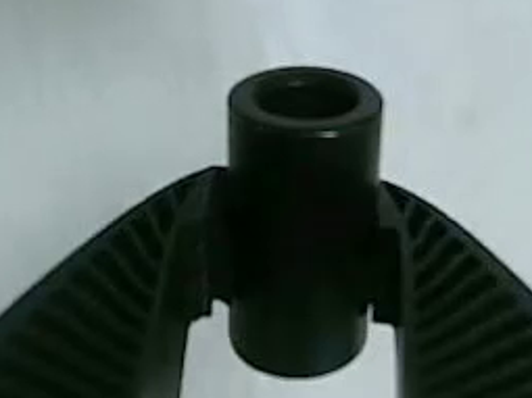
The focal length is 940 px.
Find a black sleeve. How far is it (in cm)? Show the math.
Pixel: (303, 249)
Opposite edges: (306, 67), (306, 378)
Size in pixels = 378 - 67 = 311 px
Real size: about 4.5 cm
Depth = focal length * real size / size in pixels = 940 * 4.5 / 311 = 13.6 cm
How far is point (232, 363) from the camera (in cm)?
20.2
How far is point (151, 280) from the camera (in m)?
0.111
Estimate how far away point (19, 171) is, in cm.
19.0
